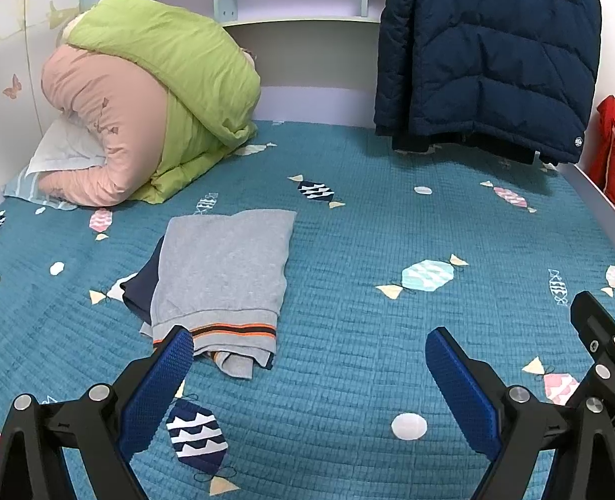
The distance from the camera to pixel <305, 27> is 0.812 meters.
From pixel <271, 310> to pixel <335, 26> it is 0.892 meters.
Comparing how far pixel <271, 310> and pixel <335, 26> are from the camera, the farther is pixel <335, 26>.
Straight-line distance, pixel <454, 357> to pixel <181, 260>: 0.445 meters.
